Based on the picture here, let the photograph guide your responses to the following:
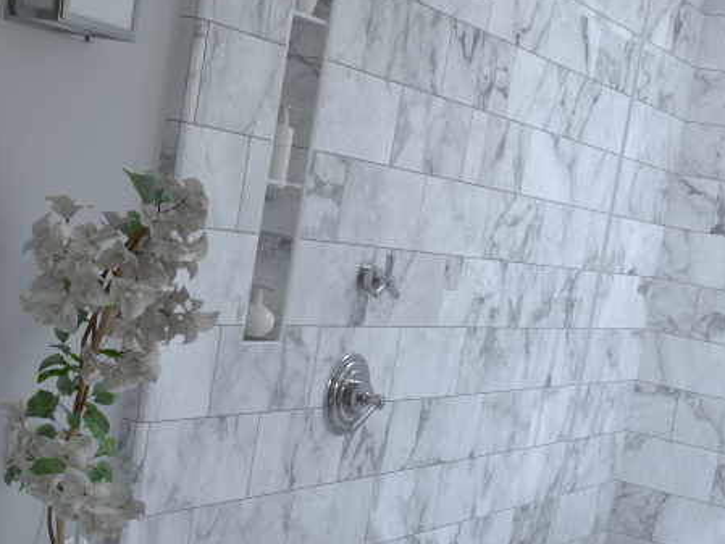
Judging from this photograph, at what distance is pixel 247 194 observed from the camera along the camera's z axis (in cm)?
552

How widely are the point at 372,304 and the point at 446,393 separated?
439 millimetres

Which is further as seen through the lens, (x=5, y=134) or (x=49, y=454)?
(x=5, y=134)

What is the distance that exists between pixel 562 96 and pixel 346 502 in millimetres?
2161

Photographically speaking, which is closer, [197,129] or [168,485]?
[197,129]

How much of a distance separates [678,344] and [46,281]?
4696mm

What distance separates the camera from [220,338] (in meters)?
5.24

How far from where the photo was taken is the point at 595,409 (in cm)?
597

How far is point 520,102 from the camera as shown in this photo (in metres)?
6.07

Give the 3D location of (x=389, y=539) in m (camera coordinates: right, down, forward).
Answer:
(0.10, 0.96, 5.09)

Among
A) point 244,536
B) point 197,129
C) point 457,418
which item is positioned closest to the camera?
point 197,129

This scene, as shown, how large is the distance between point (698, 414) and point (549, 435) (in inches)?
29.4

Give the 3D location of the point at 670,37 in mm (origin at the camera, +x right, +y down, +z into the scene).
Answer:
(1445, -1093, 6733)

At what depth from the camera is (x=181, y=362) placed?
5.19m

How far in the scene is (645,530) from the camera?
589 centimetres

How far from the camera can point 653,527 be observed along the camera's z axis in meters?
5.88

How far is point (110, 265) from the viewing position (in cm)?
181

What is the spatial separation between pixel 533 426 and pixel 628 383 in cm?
73

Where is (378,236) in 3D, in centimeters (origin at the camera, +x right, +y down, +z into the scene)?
(6, -13, 555)

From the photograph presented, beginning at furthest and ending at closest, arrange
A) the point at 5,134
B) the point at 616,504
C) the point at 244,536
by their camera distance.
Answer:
the point at 616,504, the point at 244,536, the point at 5,134

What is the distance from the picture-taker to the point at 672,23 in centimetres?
676

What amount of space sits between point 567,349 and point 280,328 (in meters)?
1.30

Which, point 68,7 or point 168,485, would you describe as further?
point 168,485
